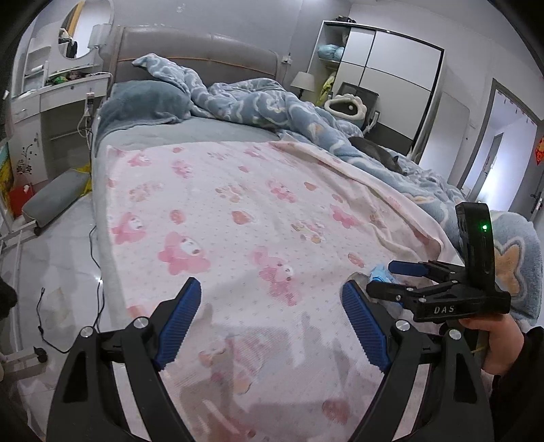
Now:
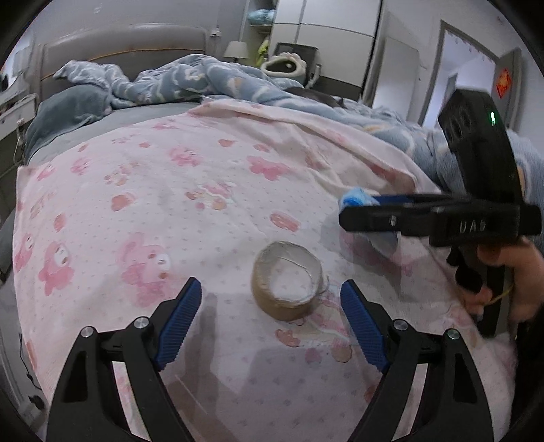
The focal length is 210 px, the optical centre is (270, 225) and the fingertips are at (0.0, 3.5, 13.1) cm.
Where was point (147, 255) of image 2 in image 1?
[276, 263]
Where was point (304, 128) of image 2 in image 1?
[372, 190]
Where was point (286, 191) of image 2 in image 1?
[357, 239]
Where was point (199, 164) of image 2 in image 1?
[295, 202]
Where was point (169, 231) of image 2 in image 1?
[286, 250]
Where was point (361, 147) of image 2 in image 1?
[410, 216]
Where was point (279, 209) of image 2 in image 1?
[353, 251]
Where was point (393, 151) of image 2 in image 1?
[431, 222]
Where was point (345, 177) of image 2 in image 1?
[395, 236]
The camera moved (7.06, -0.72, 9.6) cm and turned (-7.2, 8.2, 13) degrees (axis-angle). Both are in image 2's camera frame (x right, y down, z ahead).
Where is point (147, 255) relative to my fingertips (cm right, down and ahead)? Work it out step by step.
Same point in image 1: (276, 263)
Lens distortion: too large to triangulate
Estimated depth: about 13.7 cm
Right of the camera: about -9.2 cm
Down from the camera: about 2.2 cm
From the fingertips = (right, down, depth) - fingertips = (-9.2, 2.2, 13.7) - (0.0, 3.5, 13.1) = (-9.2, -1.3, 0.6) cm
Would the fingertips close on that exact spot? no
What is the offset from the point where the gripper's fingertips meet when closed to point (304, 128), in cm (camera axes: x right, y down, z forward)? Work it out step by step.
Same point in image 1: (372, 190)
Lens distortion: too large to triangulate
Estimated depth: about 28.5 cm
Right of the camera: about 5.1 cm
Down from the camera: about -14.5 cm
From the fingertips = (right, down, depth) - fingertips = (5.1, -14.5, 28.5) - (0.0, 3.5, 13.1) = (5.1, -18.0, 15.4) cm
Would the fingertips close on that exact spot? no
